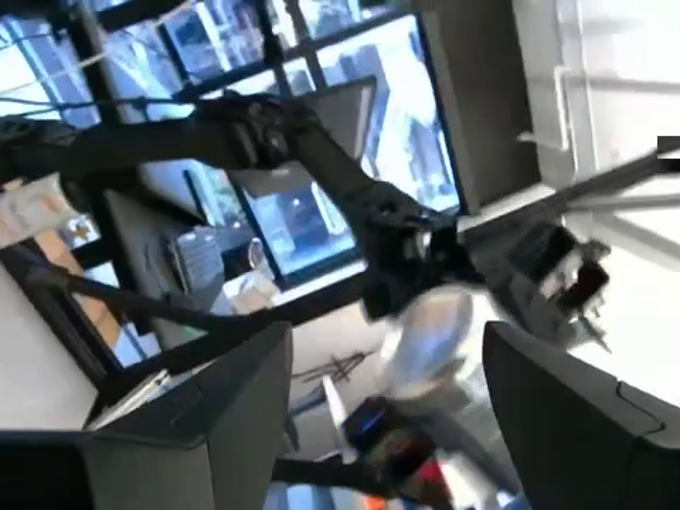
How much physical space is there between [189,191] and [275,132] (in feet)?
2.70

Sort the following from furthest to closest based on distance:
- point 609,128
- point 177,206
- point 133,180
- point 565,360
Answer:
point 609,128
point 177,206
point 133,180
point 565,360

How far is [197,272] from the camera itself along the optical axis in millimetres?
1219

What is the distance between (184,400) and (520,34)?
14.401 ft

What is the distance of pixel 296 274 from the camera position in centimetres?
374.5

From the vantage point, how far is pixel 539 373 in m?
0.08

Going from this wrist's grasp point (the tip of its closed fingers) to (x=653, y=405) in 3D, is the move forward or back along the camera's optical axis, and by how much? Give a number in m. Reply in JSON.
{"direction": "back", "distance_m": 0.046}

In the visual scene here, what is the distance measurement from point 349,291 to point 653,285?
3101mm

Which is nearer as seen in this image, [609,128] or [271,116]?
[271,116]

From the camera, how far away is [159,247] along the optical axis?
1.08 m

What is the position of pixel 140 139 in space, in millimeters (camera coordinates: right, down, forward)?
(-234, -136, 541)

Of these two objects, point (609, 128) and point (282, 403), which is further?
point (609, 128)

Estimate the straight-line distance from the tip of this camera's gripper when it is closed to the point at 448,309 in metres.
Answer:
0.15

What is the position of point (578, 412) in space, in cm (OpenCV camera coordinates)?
(3.6, 2.4, 6.8)

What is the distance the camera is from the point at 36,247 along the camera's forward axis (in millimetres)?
680

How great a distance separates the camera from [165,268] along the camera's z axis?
1062 mm

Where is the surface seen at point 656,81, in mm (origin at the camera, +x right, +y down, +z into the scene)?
(2058, -1128, 2944)

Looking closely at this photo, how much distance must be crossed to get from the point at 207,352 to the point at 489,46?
3821mm

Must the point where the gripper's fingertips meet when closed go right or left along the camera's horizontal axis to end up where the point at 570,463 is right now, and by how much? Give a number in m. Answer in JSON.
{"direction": "right", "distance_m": 0.025}

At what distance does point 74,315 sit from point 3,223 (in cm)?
22.3

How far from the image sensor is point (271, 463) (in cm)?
8.6

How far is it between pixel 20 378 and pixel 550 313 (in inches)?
24.27

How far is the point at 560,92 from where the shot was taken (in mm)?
3602

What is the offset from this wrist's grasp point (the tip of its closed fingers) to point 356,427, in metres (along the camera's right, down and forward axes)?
(-0.002, 0.078, 0.150)

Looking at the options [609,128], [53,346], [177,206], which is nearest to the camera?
[53,346]

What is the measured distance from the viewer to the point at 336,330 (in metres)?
3.87

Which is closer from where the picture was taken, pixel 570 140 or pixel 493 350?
pixel 493 350
